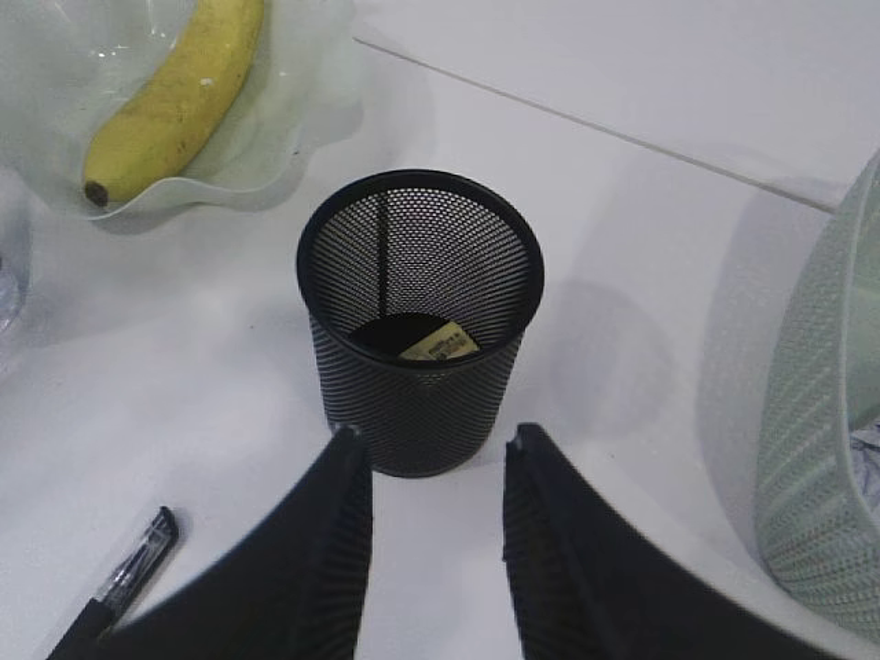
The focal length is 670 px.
The distance between the lens and the pen holder at column 420, row 323 is 323 mm.
Lining my fingers up with the pen holder at column 420, row 323 takes a sideways move of 5 mm left.
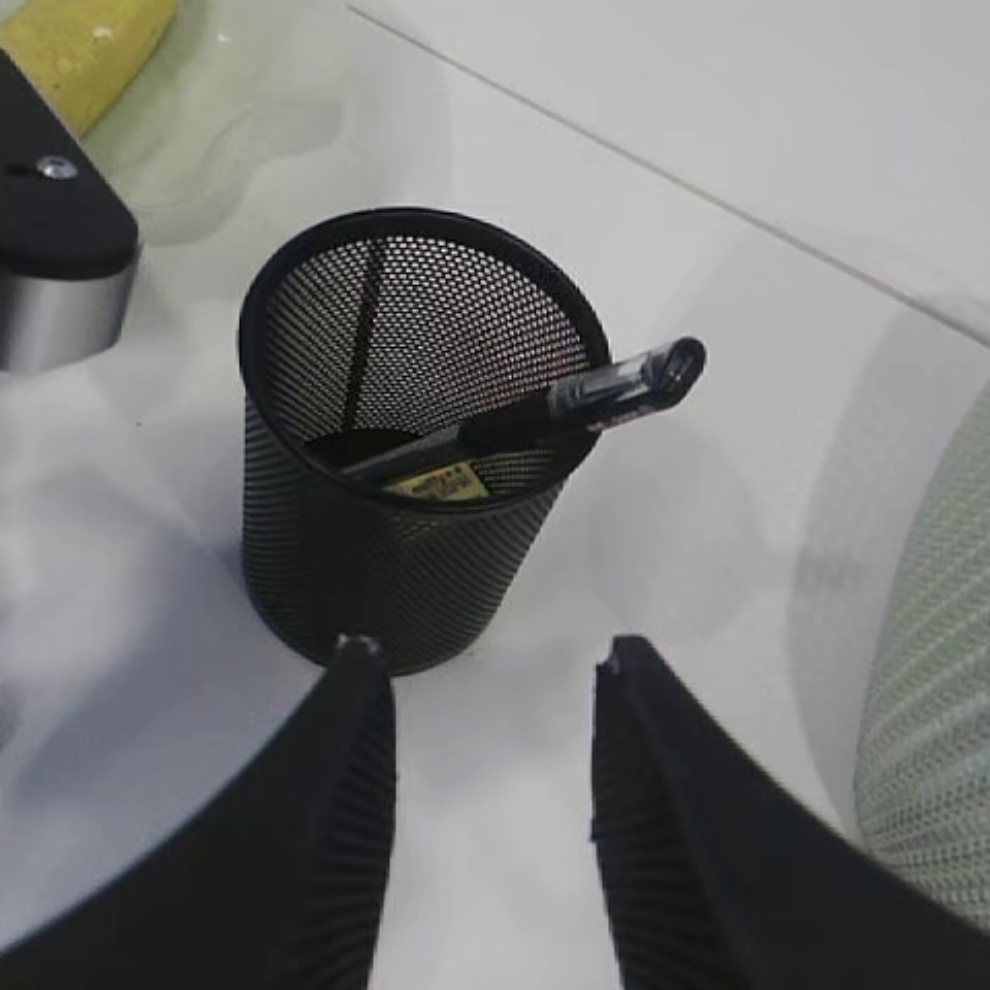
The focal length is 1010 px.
The distance between the lens and the yellow banana at column 89, row 44 is 348 mm.
Lining my fingers up with the yellow banana at column 89, row 44 takes a sideways move of 132 mm left.
